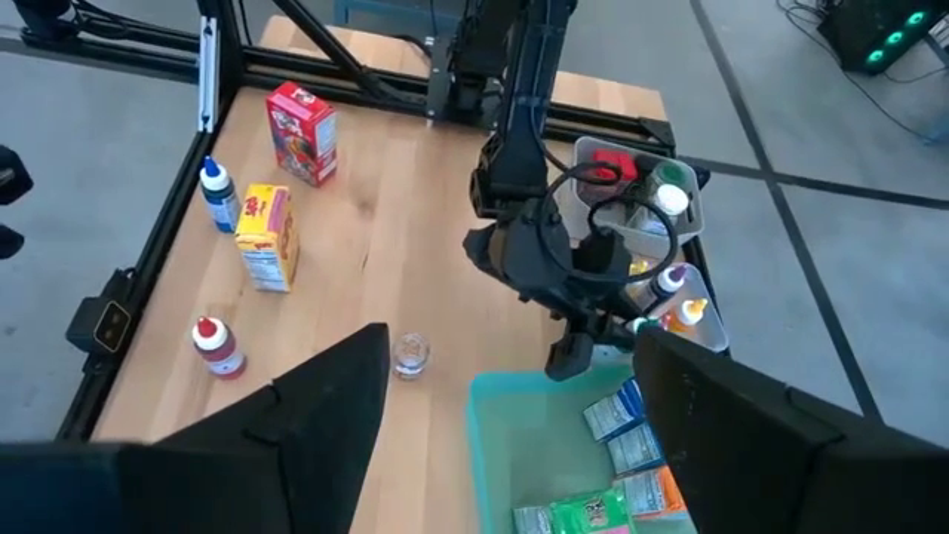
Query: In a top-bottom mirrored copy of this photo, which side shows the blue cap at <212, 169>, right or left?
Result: Left.
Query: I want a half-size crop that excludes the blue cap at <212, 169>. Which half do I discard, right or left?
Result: Left.
